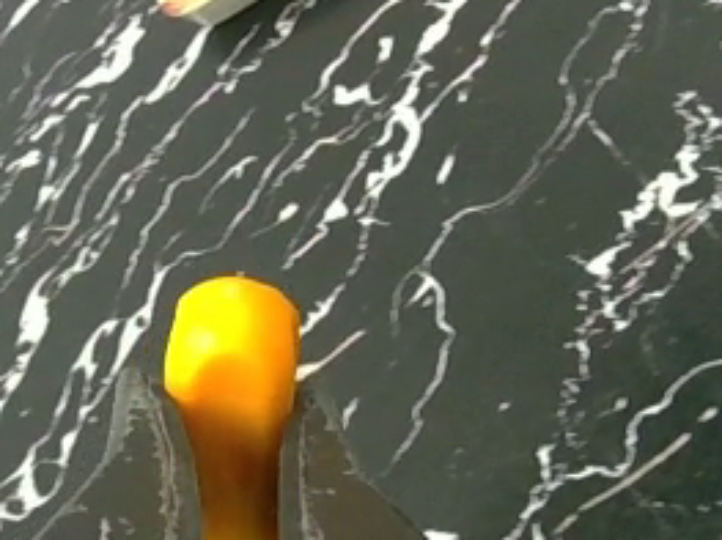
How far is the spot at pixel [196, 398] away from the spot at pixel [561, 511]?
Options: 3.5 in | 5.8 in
5.8 in
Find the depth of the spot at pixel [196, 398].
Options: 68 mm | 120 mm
120 mm
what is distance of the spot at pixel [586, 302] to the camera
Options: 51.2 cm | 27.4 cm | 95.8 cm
27.4 cm
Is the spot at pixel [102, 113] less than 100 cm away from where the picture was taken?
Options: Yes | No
Yes
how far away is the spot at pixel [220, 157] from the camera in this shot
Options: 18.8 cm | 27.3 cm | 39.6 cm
39.6 cm
